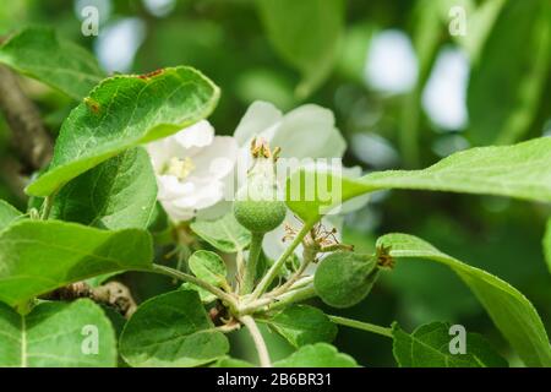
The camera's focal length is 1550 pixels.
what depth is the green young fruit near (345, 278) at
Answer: 33.0 centimetres
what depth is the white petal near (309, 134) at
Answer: 40.3 centimetres
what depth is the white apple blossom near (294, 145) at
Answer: 40.2 centimetres
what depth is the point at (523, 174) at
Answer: 30.3 centimetres
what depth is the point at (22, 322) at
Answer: 32.2 centimetres
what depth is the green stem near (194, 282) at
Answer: 34.3 centimetres
